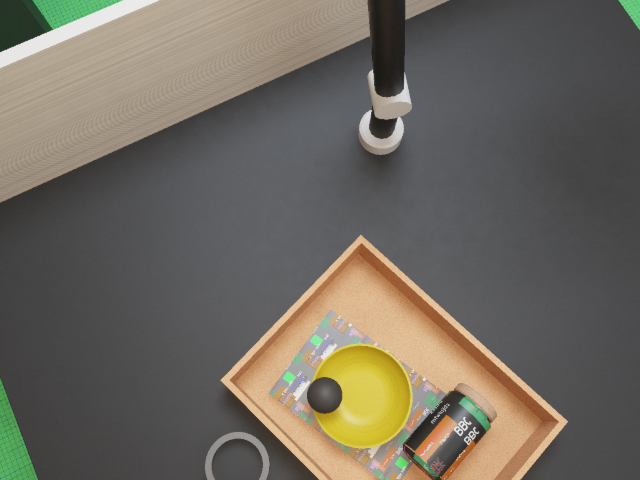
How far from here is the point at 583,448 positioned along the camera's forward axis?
994 millimetres

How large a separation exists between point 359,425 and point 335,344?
126mm

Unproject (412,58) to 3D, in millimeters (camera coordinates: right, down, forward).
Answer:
(164, -322, 1160)

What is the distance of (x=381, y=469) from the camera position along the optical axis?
0.97 metres

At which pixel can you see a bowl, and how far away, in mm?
[366,396], 988 mm

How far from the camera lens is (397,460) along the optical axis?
3.200ft

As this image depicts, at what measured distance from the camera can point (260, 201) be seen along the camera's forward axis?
1093 mm

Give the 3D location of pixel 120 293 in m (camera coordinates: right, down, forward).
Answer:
(-0.321, 0.086, 1.053)

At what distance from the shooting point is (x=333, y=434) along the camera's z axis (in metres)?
0.96

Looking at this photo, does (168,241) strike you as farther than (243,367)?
Yes

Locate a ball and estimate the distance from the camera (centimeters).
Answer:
[324,395], 92.6 centimeters

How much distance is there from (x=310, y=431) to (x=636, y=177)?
686 mm

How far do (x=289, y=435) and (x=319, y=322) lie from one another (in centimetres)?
17.8

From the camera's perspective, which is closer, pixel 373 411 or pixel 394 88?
pixel 394 88

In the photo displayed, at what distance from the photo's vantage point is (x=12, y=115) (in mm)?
898

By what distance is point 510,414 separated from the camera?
100.4cm

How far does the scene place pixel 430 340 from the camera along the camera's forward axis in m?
1.03

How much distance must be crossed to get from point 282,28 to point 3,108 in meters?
0.42
